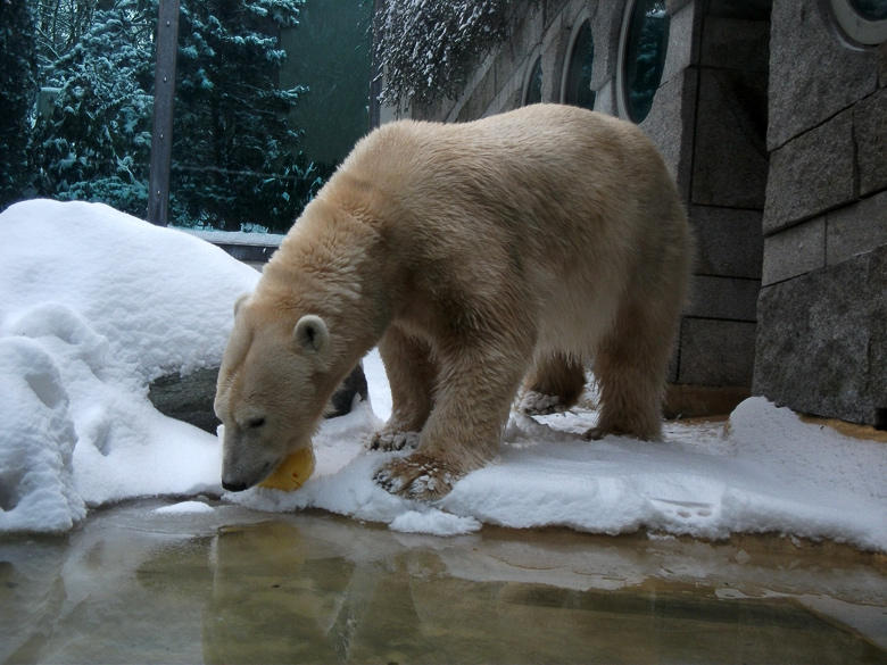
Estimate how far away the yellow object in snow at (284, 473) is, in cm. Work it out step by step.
Endpoints: (268, 489), (311, 446)
True size ~ 22.1 cm
Size in pixels = sqrt((311 - 268)**2 + (489 - 446)**2) = 61 px
Focal length ~ 780 px
Depth = focal length * true size / size in pixels = 780 * 22.1 / 61 = 282.6 cm
